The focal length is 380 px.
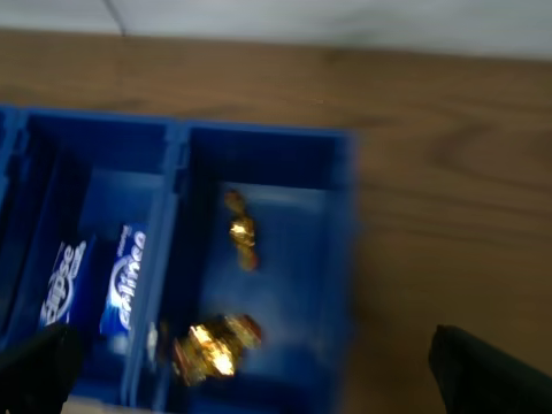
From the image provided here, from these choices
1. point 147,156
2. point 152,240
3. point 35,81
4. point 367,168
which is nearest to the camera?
point 152,240

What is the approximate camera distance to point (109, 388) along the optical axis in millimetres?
211

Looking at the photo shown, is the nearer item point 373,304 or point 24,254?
point 24,254

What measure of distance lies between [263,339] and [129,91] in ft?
0.765

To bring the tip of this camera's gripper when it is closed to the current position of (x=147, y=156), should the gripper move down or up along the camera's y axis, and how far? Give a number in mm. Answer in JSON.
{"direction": "up", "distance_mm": 67}

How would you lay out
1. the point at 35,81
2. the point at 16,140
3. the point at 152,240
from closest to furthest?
the point at 152,240 → the point at 16,140 → the point at 35,81

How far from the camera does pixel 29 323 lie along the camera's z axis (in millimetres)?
234

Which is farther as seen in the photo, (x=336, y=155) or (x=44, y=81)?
(x=44, y=81)

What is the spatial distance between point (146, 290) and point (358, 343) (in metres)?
0.150

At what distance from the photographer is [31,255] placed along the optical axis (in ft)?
0.768

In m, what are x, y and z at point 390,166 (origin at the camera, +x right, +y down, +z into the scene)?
(0.089, -0.032, 0.299)

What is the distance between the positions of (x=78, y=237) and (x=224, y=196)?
0.380ft

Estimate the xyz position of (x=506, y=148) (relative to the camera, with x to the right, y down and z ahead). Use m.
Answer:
(0.181, -0.046, 0.303)

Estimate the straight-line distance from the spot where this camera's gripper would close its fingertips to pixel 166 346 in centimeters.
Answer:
12.7

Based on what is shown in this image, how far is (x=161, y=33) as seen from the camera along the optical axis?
337 millimetres

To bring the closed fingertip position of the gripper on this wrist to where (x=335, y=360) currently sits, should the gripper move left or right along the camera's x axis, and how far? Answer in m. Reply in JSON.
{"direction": "right", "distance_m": 0.032}

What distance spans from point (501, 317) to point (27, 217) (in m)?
0.323

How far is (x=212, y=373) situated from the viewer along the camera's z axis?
23.9cm

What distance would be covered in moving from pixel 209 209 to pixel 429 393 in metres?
0.196

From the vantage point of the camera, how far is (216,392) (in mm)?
245

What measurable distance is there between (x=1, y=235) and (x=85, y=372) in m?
0.105

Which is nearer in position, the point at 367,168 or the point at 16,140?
the point at 16,140

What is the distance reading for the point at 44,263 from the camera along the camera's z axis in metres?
0.247

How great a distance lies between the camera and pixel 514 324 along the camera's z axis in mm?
264

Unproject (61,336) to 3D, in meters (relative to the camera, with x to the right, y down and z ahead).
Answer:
(-0.050, 0.030, 0.085)

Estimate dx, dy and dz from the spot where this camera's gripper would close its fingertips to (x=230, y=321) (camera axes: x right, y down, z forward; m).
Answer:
(-0.027, 0.047, 0.158)

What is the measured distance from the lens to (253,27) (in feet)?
1.053
